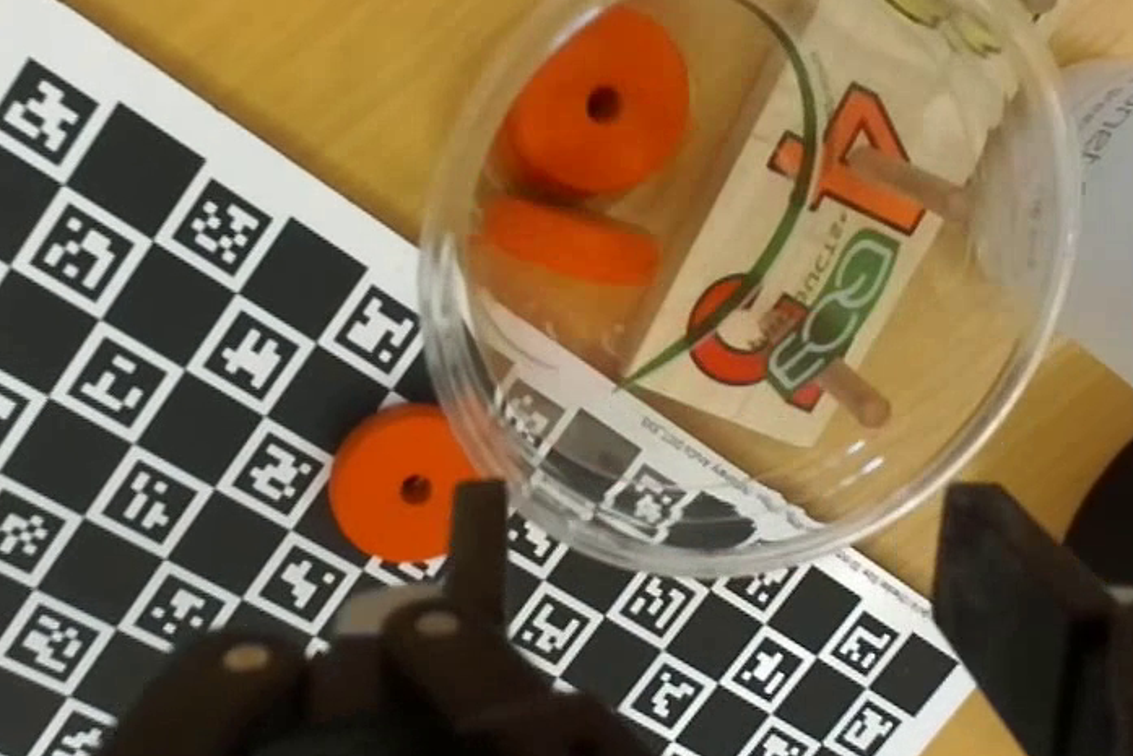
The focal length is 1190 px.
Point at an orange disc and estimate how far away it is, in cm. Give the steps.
Location: (597, 119)
Endpoints: (522, 176), (679, 51)
Apparent size = sqrt((679 - 522)^2 + (176 - 51)^2) = 201 px
Real size ≈ 4.0 cm
Depth = focal length * real size / apparent size = 1190 * 4.0 / 201 = 23.7 cm
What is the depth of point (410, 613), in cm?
12.3
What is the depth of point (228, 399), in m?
0.257
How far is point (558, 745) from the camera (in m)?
0.095
